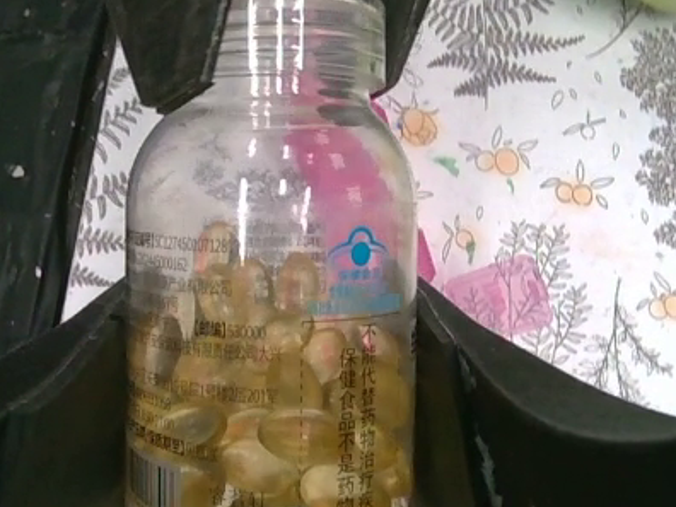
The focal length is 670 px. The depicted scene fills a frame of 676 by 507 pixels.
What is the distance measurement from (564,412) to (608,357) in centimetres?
24.1

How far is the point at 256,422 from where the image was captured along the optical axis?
0.10m

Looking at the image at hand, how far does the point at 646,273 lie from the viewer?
0.31 metres

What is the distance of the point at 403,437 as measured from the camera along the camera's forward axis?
109 mm

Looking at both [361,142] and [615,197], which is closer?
[361,142]

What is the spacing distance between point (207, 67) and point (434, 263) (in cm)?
22.3

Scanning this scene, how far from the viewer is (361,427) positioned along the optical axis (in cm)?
10.1

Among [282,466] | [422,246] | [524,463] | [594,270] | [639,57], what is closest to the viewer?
[524,463]

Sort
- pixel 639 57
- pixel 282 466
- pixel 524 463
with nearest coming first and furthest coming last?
pixel 524 463 → pixel 282 466 → pixel 639 57

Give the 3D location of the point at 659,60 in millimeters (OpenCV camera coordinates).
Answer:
(155, -94, 330)

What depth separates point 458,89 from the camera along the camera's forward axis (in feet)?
1.06

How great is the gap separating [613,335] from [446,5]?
17.4 cm

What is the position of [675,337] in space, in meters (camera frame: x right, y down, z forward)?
(0.143, 0.035, 0.302)

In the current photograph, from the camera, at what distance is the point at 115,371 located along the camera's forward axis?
0.11m

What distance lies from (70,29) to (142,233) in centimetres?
27.4

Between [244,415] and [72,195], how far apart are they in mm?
250

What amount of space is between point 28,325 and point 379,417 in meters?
0.24

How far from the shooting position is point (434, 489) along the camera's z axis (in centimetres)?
11.2

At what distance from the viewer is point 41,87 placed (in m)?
0.32

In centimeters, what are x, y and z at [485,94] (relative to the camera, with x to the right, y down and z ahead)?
(7.1, -7.7, 32.4)

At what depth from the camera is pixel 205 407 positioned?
0.10 m
